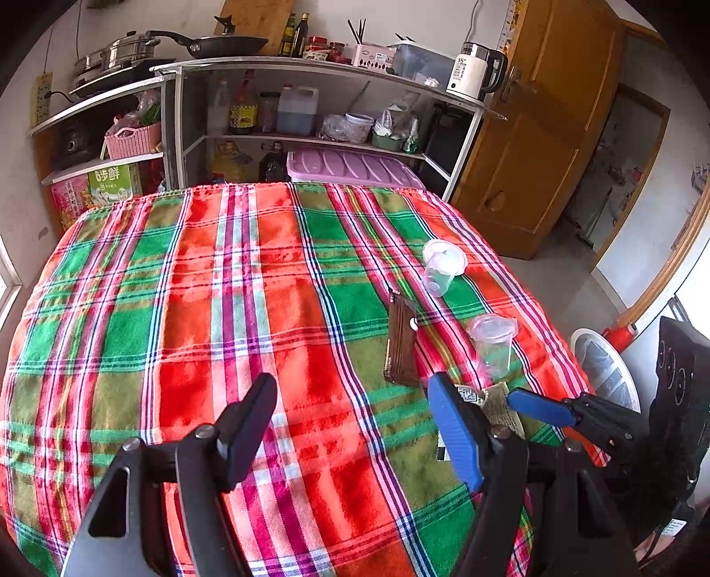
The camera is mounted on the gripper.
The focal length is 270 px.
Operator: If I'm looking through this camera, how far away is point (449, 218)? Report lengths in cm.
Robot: About 37.3 cm from the camera.
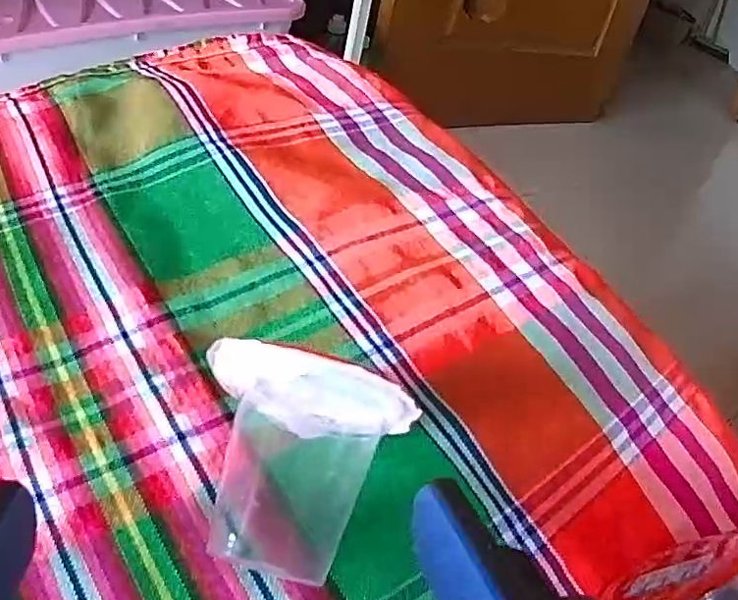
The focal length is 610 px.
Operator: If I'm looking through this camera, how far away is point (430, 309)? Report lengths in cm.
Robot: About 18.5 cm from the camera.
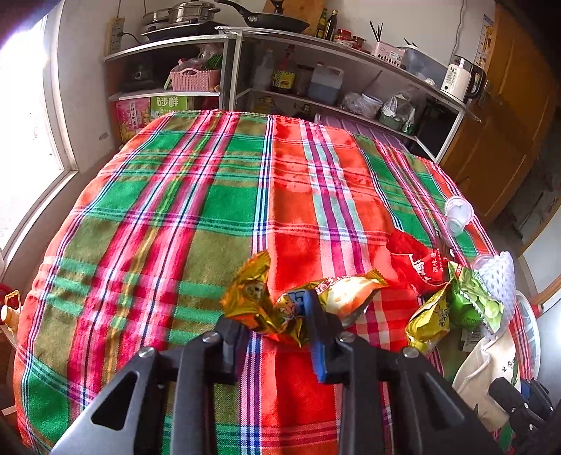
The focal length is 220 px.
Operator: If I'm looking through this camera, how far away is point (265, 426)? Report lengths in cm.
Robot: About 8.0 cm from the camera.
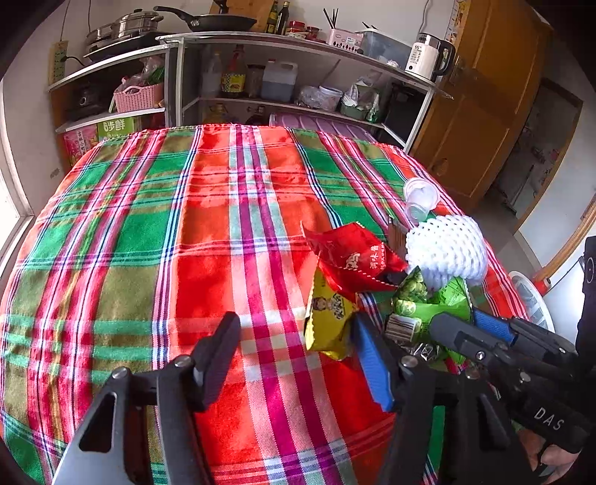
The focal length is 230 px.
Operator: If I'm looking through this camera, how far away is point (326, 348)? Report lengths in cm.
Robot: About 10.1 cm from the camera.
